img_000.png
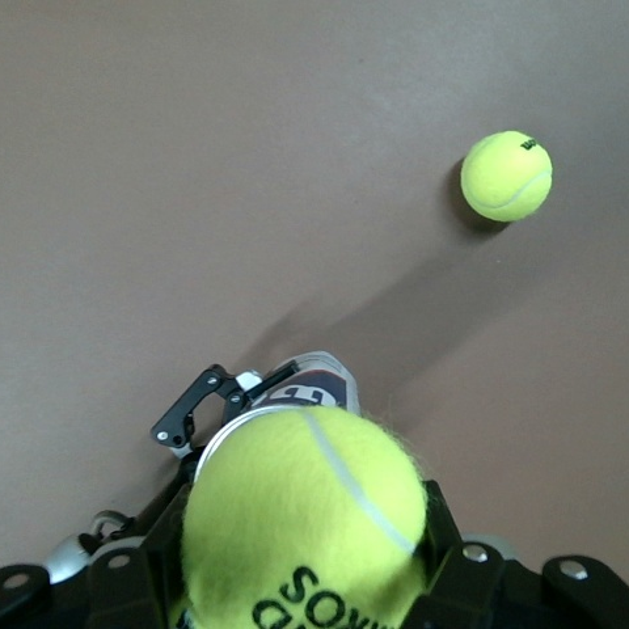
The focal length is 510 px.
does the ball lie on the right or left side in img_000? right
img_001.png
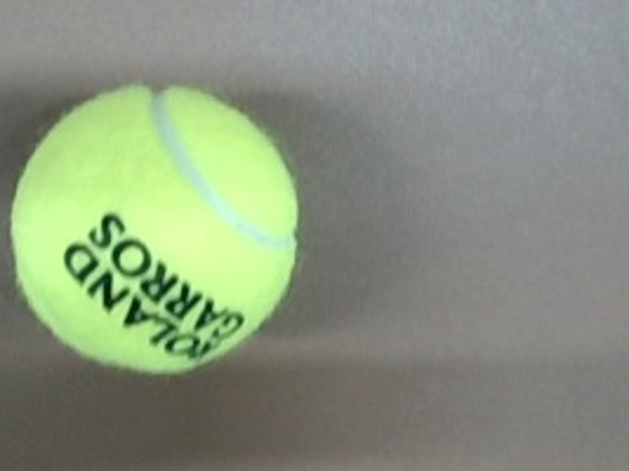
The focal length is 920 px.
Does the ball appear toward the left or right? left
